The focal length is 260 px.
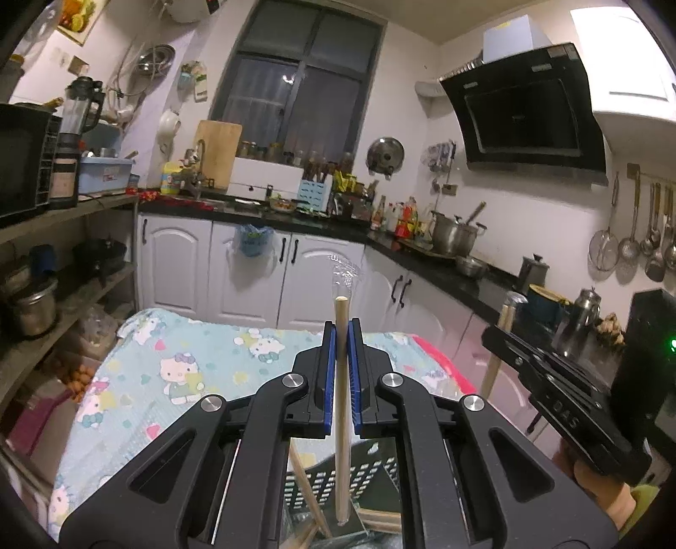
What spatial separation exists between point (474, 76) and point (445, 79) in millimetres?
209

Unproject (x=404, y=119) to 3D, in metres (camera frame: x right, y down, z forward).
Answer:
(0.538, -1.207, 1.802)

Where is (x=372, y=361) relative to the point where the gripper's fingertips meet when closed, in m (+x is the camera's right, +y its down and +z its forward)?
(0.013, -0.001, -0.040)

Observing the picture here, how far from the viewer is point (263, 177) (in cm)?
168.2

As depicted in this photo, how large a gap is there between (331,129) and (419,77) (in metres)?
0.94

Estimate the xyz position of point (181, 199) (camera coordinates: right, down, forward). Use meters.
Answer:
(-0.828, -0.368, 1.163)

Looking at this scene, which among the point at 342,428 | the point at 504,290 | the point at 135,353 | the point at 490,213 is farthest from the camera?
the point at 490,213

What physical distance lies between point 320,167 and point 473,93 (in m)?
1.17

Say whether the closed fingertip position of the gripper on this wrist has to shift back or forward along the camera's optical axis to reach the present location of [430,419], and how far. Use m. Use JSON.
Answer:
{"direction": "back", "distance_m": 0.070}

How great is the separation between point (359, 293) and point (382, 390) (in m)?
1.39

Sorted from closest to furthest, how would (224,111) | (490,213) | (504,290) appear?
(504,290)
(490,213)
(224,111)

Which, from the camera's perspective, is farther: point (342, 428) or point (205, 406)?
point (342, 428)

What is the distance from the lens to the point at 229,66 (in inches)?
54.41

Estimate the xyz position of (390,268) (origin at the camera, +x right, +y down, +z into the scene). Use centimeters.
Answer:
(24.3, -0.4, 119.2)

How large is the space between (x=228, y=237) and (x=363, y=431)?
1292 millimetres

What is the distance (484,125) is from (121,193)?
186.7cm

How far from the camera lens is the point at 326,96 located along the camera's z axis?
5.653 ft

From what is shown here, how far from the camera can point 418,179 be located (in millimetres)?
1910

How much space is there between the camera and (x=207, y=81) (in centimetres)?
132.0

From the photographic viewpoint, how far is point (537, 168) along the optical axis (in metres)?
0.95

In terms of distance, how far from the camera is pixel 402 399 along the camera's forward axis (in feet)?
0.23

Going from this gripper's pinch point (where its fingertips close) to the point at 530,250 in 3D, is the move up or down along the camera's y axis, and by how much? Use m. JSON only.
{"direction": "up", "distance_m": 0.123}

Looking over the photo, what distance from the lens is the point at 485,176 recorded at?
1.30 m

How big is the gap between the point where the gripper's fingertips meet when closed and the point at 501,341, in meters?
0.12

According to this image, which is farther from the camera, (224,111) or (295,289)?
(224,111)

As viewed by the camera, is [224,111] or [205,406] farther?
[224,111]

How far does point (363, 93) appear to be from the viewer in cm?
173.4
